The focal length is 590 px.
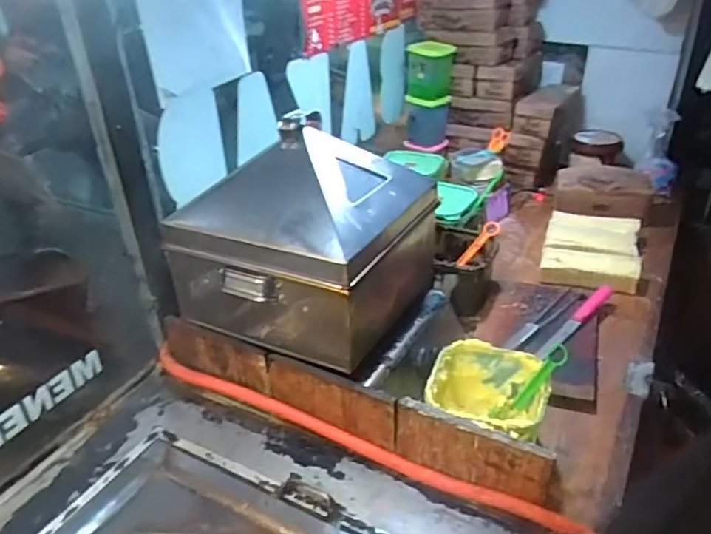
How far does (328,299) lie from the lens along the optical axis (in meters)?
0.805

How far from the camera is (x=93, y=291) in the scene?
1.989 meters

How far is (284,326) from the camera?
995 mm

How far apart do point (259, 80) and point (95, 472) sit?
66.7 centimetres

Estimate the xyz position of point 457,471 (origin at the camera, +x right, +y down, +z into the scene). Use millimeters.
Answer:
(127, 254, 735)

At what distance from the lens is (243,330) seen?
3.346ft

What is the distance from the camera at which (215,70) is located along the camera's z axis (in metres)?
0.997

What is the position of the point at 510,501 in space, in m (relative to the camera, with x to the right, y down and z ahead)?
(0.182, 0.276, 0.695)

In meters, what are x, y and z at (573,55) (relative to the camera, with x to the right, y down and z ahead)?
(0.584, -0.569, 1.587)

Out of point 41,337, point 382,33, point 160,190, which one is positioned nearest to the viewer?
point 160,190

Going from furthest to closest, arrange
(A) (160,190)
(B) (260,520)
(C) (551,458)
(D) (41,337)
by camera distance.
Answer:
(D) (41,337)
(A) (160,190)
(B) (260,520)
(C) (551,458)

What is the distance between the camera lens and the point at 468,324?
1.067 meters

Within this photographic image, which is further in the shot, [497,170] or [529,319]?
[497,170]

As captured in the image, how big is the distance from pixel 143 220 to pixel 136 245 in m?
0.040

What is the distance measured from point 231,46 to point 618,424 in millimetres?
817

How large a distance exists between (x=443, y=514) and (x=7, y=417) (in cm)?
57.2

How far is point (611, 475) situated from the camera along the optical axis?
751 millimetres

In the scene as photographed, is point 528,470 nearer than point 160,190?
Yes

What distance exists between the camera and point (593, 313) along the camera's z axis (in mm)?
1026

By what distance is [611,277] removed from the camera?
44.05 inches

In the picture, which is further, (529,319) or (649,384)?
(529,319)

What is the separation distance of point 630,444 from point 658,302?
0.396 metres

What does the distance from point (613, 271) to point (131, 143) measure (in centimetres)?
87.7
